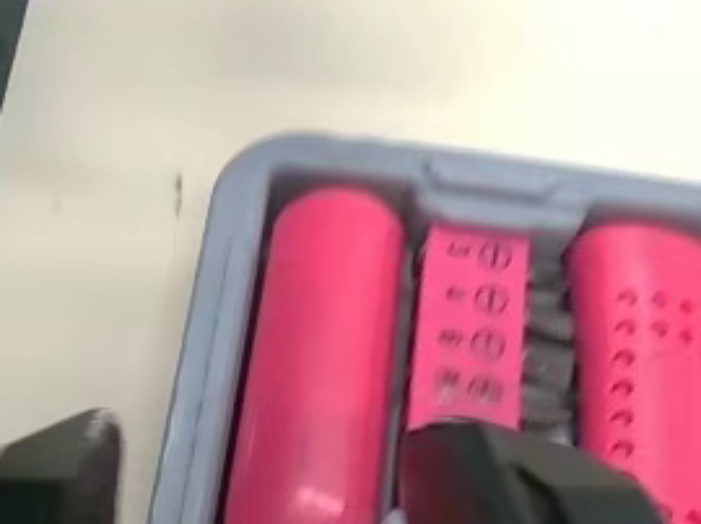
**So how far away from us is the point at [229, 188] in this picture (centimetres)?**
~16.1 centimetres

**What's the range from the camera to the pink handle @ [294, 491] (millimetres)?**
~136 millimetres

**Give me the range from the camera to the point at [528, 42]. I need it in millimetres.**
~204 millimetres

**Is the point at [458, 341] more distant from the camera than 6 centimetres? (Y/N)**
Y

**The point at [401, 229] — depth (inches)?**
~6.5 inches

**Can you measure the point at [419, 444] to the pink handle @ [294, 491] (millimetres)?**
~45 millimetres

